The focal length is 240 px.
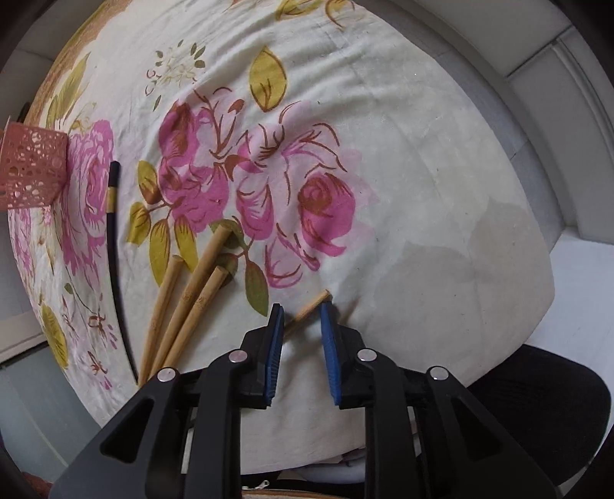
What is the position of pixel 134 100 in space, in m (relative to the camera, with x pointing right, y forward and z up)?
(-0.139, 0.127, 0.127)

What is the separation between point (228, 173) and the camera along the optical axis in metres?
0.12

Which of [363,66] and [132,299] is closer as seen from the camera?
[363,66]

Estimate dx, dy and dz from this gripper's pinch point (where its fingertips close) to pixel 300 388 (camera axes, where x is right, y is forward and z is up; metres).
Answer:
(-0.003, 0.005, -0.049)

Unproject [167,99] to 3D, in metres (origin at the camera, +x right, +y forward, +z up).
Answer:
(-0.098, 0.123, 0.111)

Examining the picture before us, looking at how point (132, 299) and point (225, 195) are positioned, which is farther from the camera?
point (132, 299)

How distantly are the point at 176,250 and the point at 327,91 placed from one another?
131mm

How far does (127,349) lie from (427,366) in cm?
23.6

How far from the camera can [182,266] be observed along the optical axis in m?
0.14

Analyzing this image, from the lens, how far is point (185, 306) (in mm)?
134

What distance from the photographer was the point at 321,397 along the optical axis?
0.435ft

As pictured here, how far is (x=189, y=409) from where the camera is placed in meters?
0.06

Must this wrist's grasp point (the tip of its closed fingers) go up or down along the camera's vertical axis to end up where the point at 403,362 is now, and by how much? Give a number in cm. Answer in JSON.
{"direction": "down", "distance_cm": 2.9}

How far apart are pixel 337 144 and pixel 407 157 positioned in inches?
1.48

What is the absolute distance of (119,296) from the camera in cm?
14.9

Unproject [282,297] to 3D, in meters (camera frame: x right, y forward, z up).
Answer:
(-0.011, 0.128, -0.024)

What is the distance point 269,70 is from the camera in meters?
0.11

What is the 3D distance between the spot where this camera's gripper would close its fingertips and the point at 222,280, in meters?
0.05

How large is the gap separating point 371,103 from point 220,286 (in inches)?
5.31

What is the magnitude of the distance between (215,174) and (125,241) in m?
0.09

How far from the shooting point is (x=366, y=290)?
0.12m

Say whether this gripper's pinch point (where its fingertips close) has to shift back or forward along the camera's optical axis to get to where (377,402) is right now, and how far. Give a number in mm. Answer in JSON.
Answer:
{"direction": "back", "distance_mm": 76}

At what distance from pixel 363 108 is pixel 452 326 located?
13.3cm

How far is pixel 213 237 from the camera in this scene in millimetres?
128

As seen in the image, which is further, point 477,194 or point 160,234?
point 160,234
